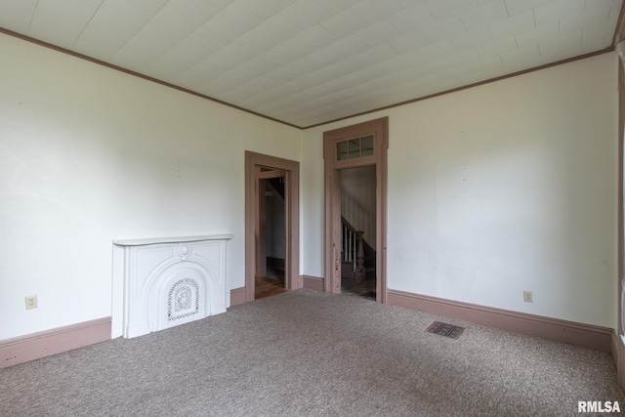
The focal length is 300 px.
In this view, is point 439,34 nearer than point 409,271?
Yes

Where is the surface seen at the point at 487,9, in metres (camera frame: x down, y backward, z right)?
(-1.43, -2.12, 1.26)

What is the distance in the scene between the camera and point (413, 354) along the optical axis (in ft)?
8.31

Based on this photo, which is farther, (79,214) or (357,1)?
(79,214)

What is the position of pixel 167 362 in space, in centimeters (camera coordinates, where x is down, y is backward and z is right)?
(125, -241, -118)

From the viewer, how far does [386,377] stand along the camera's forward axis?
219cm

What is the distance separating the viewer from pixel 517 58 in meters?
2.78

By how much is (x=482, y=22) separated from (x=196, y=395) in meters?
3.40

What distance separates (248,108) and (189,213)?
1.68m

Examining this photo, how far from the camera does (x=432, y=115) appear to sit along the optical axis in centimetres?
365

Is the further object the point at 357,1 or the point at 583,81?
the point at 583,81

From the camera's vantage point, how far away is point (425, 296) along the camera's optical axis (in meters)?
3.66

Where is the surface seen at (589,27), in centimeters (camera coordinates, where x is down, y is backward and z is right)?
(-141, -231, 216)

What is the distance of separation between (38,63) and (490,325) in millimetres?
4958

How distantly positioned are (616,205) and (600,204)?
0.44 feet

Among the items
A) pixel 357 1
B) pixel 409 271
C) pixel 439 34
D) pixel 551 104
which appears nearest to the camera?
pixel 357 1

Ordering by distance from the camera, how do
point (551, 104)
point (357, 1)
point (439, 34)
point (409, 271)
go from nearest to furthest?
point (357, 1) → point (439, 34) → point (551, 104) → point (409, 271)

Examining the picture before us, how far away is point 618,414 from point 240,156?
4143 mm

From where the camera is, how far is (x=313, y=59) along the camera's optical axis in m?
2.82

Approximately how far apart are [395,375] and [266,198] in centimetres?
488

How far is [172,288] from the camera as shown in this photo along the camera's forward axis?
319cm

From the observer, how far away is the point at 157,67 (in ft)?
9.82

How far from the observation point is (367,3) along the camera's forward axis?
6.81 feet
